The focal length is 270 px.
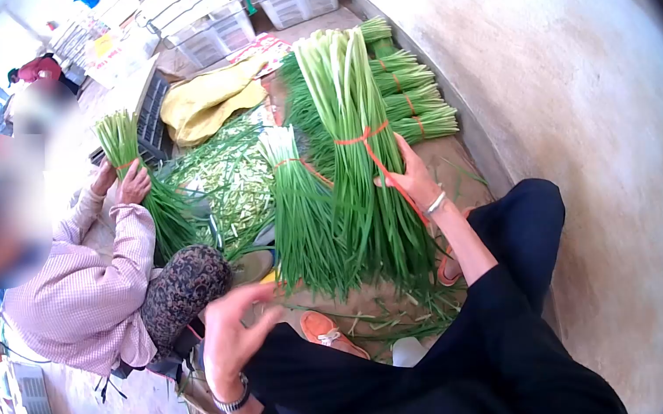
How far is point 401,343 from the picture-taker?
26.22 inches

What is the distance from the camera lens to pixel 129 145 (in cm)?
52.6

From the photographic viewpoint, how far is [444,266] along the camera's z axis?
0.70m

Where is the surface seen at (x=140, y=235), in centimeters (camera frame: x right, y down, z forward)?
(-46.8, 6.5, 53.8)

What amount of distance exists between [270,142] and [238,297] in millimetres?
683

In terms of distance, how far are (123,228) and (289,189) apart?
51.1 cm

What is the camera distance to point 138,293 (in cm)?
47.9

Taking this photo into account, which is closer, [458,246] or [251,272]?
[458,246]

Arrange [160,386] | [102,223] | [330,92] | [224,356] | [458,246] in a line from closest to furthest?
[224,356] → [330,92] → [458,246] → [102,223] → [160,386]

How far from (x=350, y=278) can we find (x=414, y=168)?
1.553ft

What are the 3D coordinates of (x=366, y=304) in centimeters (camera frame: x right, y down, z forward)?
(10.9, 28.7, 76.0)

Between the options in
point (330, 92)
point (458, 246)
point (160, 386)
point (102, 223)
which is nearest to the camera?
point (330, 92)

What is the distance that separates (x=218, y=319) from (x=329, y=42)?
356mm

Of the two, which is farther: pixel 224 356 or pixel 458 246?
pixel 458 246

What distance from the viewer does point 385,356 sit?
68.1 centimetres

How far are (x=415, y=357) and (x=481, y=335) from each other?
29.1 centimetres

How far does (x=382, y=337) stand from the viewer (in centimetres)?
71.3

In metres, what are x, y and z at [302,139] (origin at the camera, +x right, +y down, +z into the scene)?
(-0.102, -0.250, 0.963)

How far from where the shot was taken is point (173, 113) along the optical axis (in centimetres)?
98.2

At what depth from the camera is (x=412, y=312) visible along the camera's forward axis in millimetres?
722

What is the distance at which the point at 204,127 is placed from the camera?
103.7cm

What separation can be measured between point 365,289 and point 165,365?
2.206 feet

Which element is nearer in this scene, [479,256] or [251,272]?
[479,256]
